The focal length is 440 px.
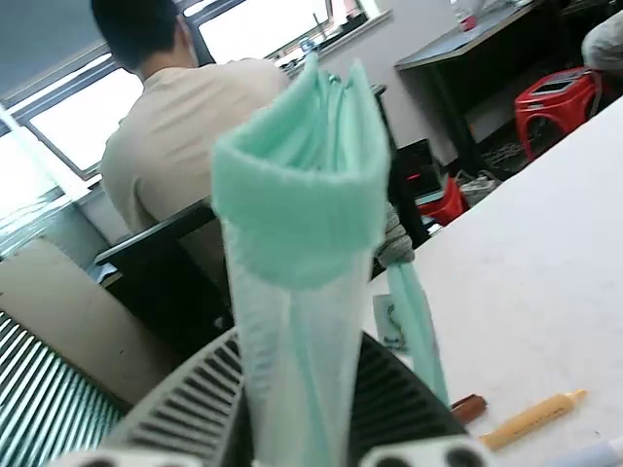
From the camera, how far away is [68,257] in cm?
135.2

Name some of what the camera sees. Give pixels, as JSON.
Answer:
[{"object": "small white tag", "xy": [389, 326]}, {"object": "pouch", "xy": [298, 209]}]

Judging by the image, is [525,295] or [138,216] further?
[138,216]

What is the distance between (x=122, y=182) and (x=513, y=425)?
2.836ft

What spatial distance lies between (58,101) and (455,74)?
72.54 inches

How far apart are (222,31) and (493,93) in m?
1.374

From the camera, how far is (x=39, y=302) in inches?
42.70

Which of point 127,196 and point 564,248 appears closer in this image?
point 564,248

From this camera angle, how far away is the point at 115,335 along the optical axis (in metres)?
1.241

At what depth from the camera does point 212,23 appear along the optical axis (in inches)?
85.52

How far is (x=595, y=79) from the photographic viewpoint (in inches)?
62.67

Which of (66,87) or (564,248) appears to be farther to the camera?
(66,87)

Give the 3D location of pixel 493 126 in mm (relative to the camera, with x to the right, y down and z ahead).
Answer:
(911, -545, 2227)

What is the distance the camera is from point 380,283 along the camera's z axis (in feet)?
1.834

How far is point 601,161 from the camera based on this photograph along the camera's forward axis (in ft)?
1.771

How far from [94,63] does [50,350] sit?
148.4 centimetres

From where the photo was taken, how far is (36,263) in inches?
46.94

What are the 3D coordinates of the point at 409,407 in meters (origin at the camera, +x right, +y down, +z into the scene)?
(0.020, 0.035, 0.090)
